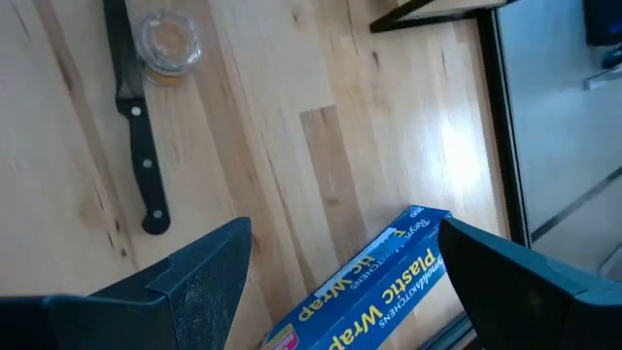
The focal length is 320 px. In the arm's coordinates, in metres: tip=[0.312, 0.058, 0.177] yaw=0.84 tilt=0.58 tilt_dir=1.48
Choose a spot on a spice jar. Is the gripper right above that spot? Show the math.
Spice jar: at (169, 45)
Going straight down, the gripper lands at: (227, 191)
Gap right in the picture ≈ -0.049 m
Gap up in the picture ≈ 0.098 m
Picture right, in the arm's axes = (cos(yaw), sin(yaw)) = (cos(0.84), sin(0.84)) = (0.667, 0.745)
Picture up, in the arm's axes = (-sin(yaw), cos(yaw)) = (-0.745, 0.667)
Move = gap right * picture right + gap up * picture up = -0.049 * (0.667, 0.745) + 0.098 * (-0.745, 0.667) = (-0.106, 0.029) m
New position = tip + move = (0.312, 0.058) + (-0.106, 0.029) = (0.206, 0.087) m
Length of the move = sqrt((-0.106)^2 + 0.029^2) = 0.110 m
Lined up (within 0.02 m)? 0.110 >= 0.02, so no
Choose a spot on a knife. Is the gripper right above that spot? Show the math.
Knife: at (126, 63)
Going straight down, the gripper lands at: (227, 191)
Gap right in the picture ≈ -0.076 m
Gap up in the picture ≈ 0.098 m
Picture right, in the arm's axes = (cos(yaw), sin(yaw)) = (cos(0.84), sin(0.84)) = (0.667, 0.745)
Picture up, in the arm's axes = (-sin(yaw), cos(yaw)) = (-0.745, 0.667)
Move = gap right * picture right + gap up * picture up = -0.076 * (0.667, 0.745) + 0.098 * (-0.745, 0.667) = (-0.124, 0.009) m
New position = tip + move = (0.312, 0.058) + (-0.124, 0.009) = (0.188, 0.067) m
Length of the move = sqrt((-0.124)^2 + 0.009^2) = 0.124 m
Lined up (within 0.02 m)? 0.124 >= 0.02, so no
